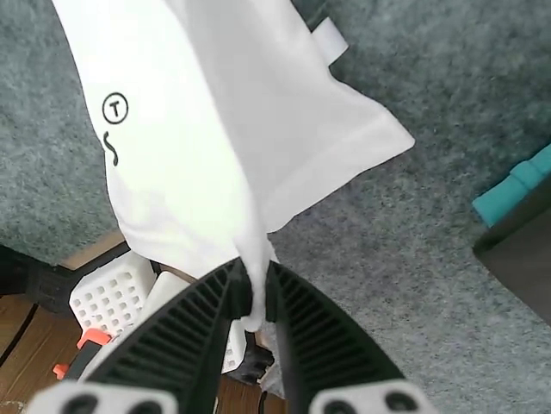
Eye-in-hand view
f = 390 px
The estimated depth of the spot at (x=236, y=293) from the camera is 11.8 cm.
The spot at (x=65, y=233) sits 22.4 cm from the camera.
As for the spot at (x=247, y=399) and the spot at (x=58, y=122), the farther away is the spot at (x=247, y=399).
